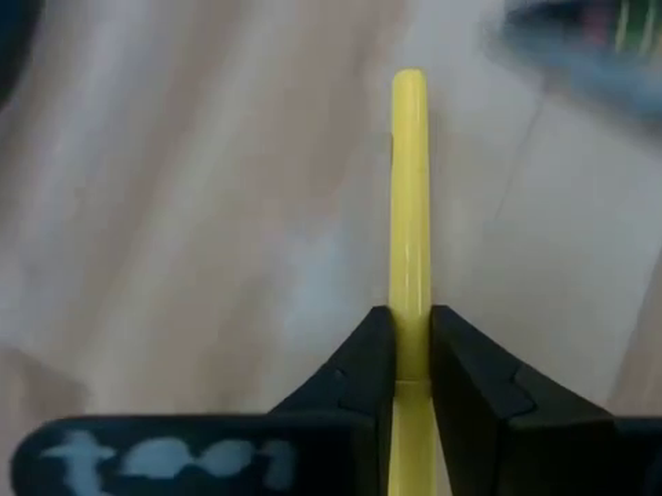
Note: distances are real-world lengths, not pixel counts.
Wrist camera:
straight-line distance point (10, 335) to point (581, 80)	7.1 inches
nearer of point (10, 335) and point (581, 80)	point (581, 80)
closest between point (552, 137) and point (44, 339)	point (552, 137)
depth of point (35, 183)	5.8 inches
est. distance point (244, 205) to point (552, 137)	3.5 inches
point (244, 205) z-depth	5.2 inches
